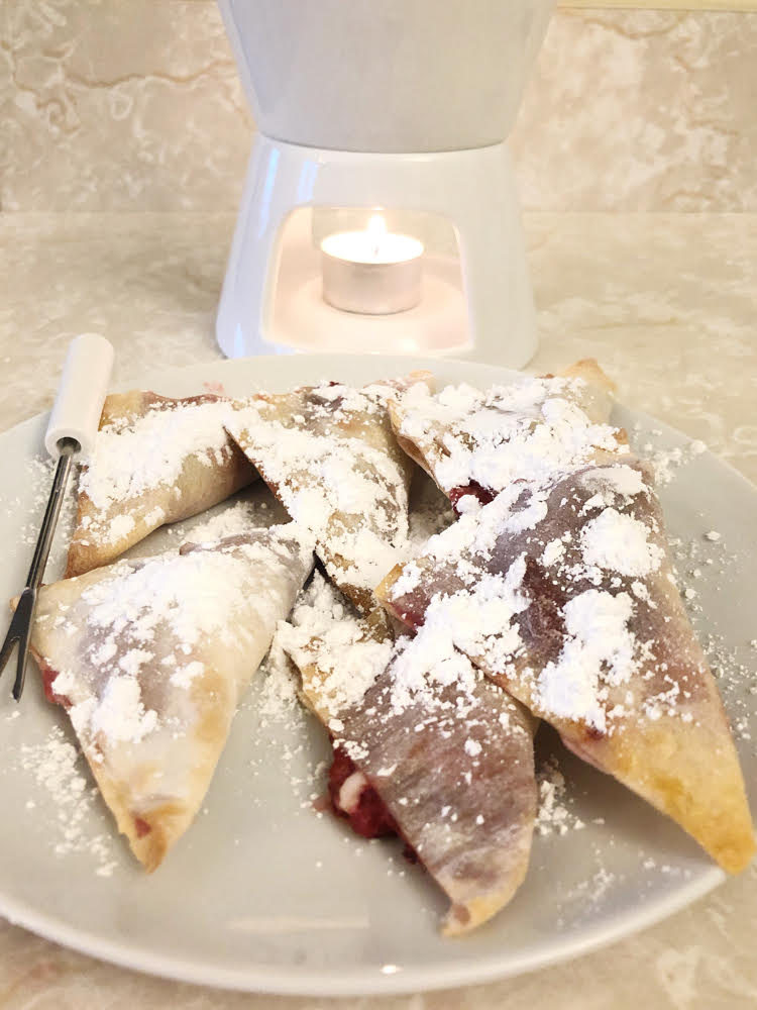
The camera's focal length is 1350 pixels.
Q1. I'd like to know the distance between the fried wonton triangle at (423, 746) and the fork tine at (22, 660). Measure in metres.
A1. 0.108

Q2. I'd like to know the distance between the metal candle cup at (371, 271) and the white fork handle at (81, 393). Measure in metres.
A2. 0.137

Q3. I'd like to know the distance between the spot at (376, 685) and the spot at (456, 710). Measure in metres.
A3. 0.025

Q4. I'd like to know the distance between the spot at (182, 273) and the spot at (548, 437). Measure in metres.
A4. 0.263

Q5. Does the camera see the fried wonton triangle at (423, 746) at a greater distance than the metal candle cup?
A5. No.

